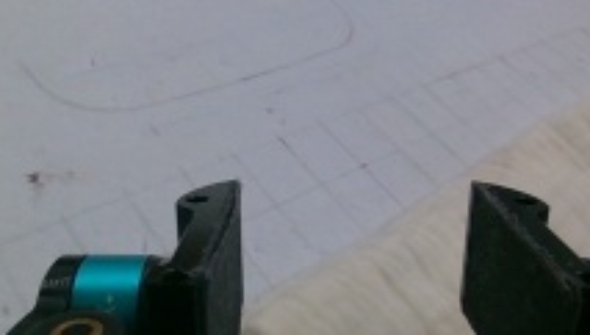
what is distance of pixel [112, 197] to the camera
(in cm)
17.9

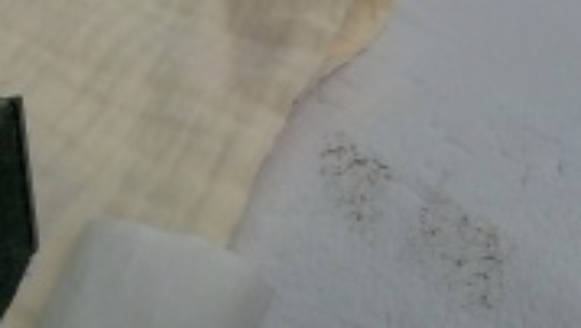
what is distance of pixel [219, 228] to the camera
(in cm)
16.0

